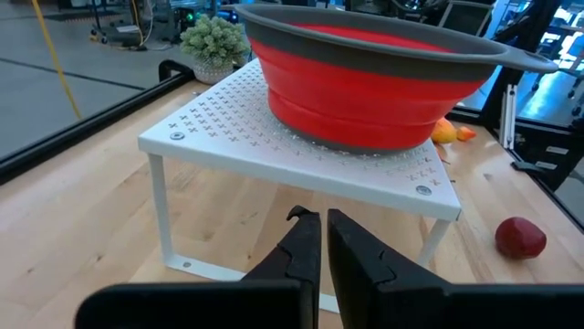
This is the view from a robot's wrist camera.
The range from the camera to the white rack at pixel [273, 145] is 21.4 centimetres.
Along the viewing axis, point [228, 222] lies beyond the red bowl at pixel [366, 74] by 17.9 centimetres.
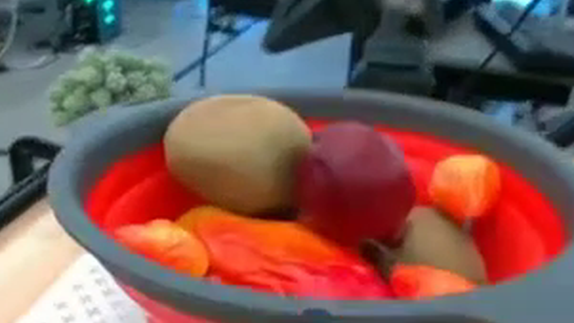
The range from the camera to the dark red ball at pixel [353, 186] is 22.4 centimetres.
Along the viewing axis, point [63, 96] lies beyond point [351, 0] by 21.4 centimetres.
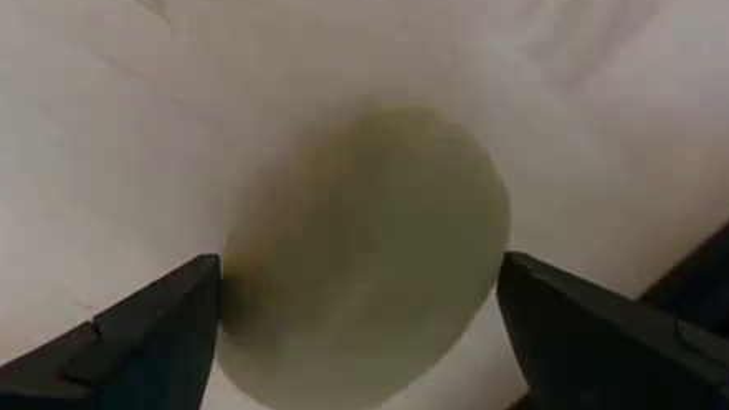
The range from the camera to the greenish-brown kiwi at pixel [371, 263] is 11.2 centimetres.
